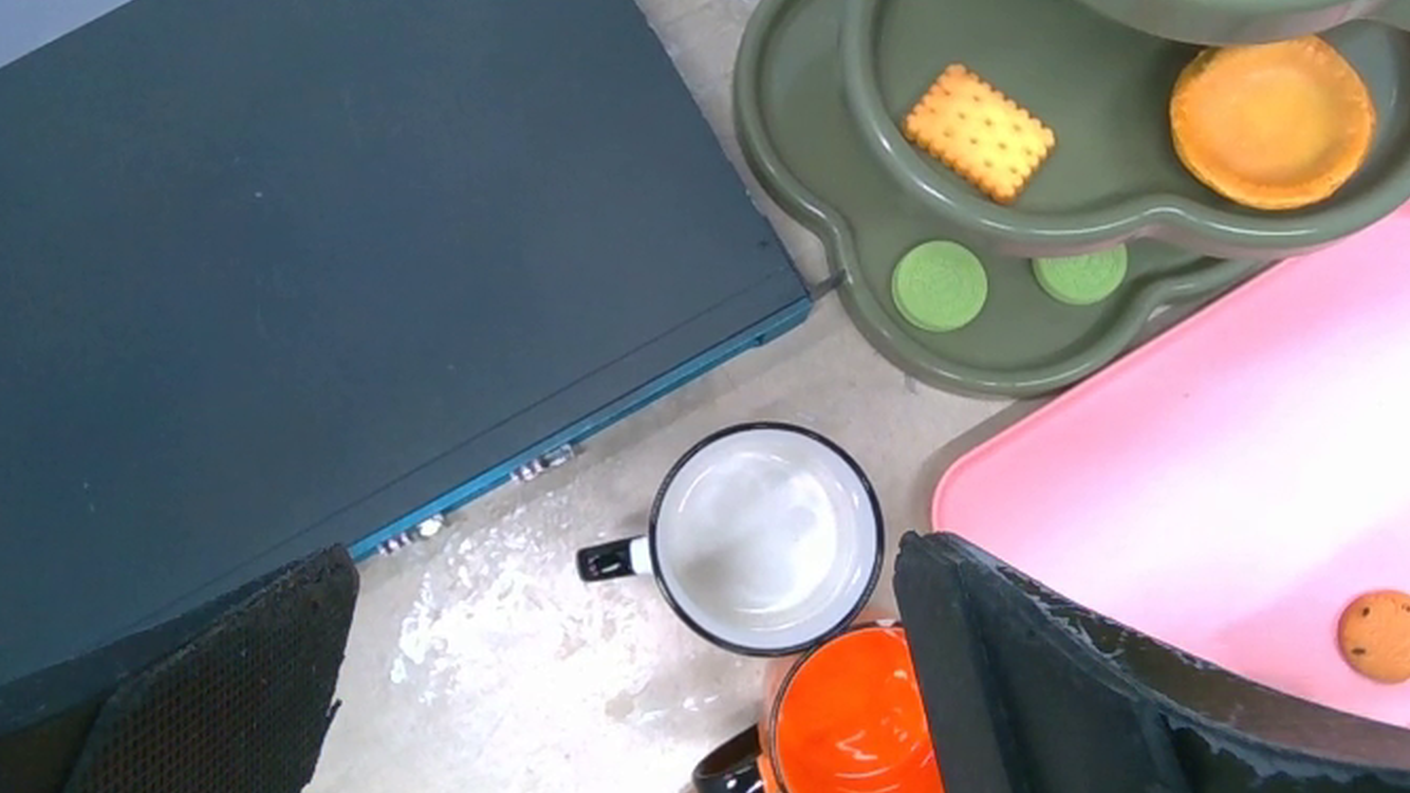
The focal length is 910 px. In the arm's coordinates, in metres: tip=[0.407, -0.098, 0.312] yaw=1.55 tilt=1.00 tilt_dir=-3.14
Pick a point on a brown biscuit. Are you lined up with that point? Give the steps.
Brown biscuit: at (1392, 633)
Where the gripper would land, going straight down: (682, 554)
Error right in the image ≈ 0.329 m
Error up in the image ≈ -0.036 m
Image right, in the arm's axes = (cos(yaw), sin(yaw)) = (cos(1.55), sin(1.55)) = (0.021, 1.000)
Image up, in the arm's axes = (-sin(yaw), cos(yaw)) = (-1.000, 0.021)
Move = error right · image right + error up · image up = 0.329 · (0.021, 1.000) + (-0.036) · (-1.000, 0.021) = (0.043, 0.328) m
Goal = tip + move = (0.407, -0.098) + (0.043, 0.328) = (0.450, 0.230) m
Length of the move = √(0.043² + 0.328²) = 0.331 m
Lined up (within 0.02 m)? 0.331 ≥ 0.02, so no
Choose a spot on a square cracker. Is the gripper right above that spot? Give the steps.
Square cracker: at (977, 132)
Where the gripper would land, going straight down: (682, 554)
Error right in the image ≈ 0.103 m
Error up in the image ≈ 0.144 m
Image right, in the arm's axes = (cos(yaw), sin(yaw)) = (cos(1.55), sin(1.55)) = (0.021, 1.000)
Image up, in the arm's axes = (-sin(yaw), cos(yaw)) = (-1.000, 0.021)
Move = error right · image right + error up · image up = 0.103 · (0.021, 1.000) + 0.144 · (-1.000, 0.021) = (-0.142, 0.106) m
Goal = tip + move = (0.407, -0.098) + (-0.142, 0.106) = (0.265, 0.008) m
Length of the move = √((-0.142)² + 0.106²) = 0.177 m
Lined up (within 0.02 m)? 0.177 ≥ 0.02, so no
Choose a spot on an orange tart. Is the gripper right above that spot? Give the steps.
Orange tart: at (1271, 119)
Where the gripper would land, going straight down: (682, 554)
Error right in the image ≈ 0.196 m
Error up in the image ≈ 0.142 m
Image right, in the arm's axes = (cos(yaw), sin(yaw)) = (cos(1.55), sin(1.55)) = (0.021, 1.000)
Image up, in the arm's axes = (-sin(yaw), cos(yaw)) = (-1.000, 0.021)
Move = error right · image right + error up · image up = 0.196 · (0.021, 1.000) + 0.142 · (-1.000, 0.021) = (-0.138, 0.199) m
Goal = tip + move = (0.407, -0.098) + (-0.138, 0.199) = (0.269, 0.101) m
Length of the move = √((-0.138)² + 0.199²) = 0.242 m
Lined up (within 0.02 m)? 0.242 ≥ 0.02, so no
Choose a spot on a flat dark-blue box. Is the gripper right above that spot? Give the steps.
Flat dark-blue box: at (244, 265)
Where the gripper would land, going straight down: (682, 554)
Error right in the image ≈ -0.205 m
Error up in the image ≈ 0.129 m
Image right, in the arm's axes = (cos(yaw), sin(yaw)) = (cos(1.55), sin(1.55)) = (0.021, 1.000)
Image up, in the arm's axes = (-sin(yaw), cos(yaw)) = (-1.000, 0.021)
Move = error right · image right + error up · image up = -0.205 · (0.021, 1.000) + 0.129 · (-1.000, 0.021) = (-0.133, -0.202) m
Goal = tip + move = (0.407, -0.098) + (-0.133, -0.202) = (0.274, -0.300) m
Length of the move = √((-0.133)² + (-0.202)²) = 0.242 m
Lined up (within 0.02 m)? 0.242 ≥ 0.02, so no
